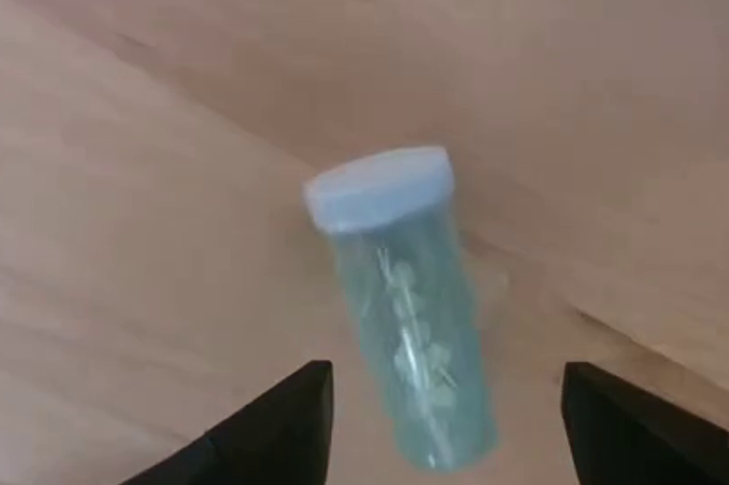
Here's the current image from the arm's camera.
Can I get the width of the pale green bottle at (412, 320)?
=> 3 cm
Report the depth value at the pale green bottle at (412, 320).
=> 12 cm
How long is the pale green bottle at (412, 320) in reality?
=> 8 cm
